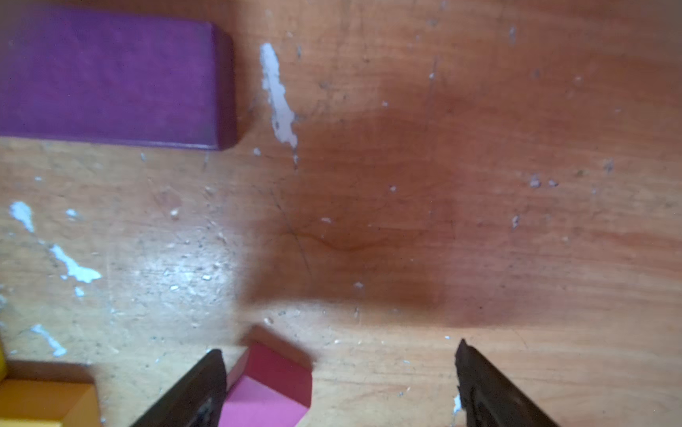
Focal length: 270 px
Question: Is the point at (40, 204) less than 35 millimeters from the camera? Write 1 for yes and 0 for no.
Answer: 0

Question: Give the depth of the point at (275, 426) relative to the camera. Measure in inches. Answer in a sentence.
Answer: Relative to the camera, the point at (275, 426) sits at a depth of 3.9 inches.

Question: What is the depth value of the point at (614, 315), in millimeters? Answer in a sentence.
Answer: From the lens, the point at (614, 315) is about 111 millimeters away.

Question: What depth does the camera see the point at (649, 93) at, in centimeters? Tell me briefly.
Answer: The depth of the point at (649, 93) is 8.7 centimeters.

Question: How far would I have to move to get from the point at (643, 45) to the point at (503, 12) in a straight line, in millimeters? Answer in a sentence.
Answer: The segment joining the point at (643, 45) and the point at (503, 12) has a length of 48 millimeters.

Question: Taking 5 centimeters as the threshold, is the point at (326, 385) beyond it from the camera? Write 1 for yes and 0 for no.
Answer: 1

